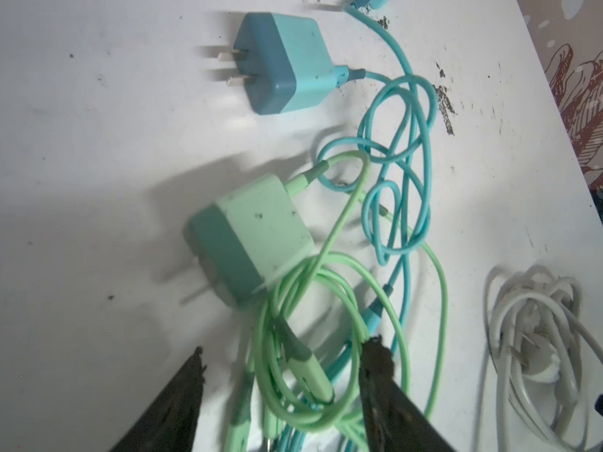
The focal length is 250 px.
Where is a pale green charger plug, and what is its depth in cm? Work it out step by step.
Position in the image: (251, 234)
Opposite edges: (224, 196), (274, 283)
Size in the image = √((274 − 224)² + (283 − 196)²) = 100 px
Actual size ≈ 3.8 cm
Depth = focal length × actual size / size in the image = 250 × 3.8 / 100 = 9.5 cm
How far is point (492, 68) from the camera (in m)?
0.293
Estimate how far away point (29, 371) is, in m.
0.087
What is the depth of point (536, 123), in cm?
32.2
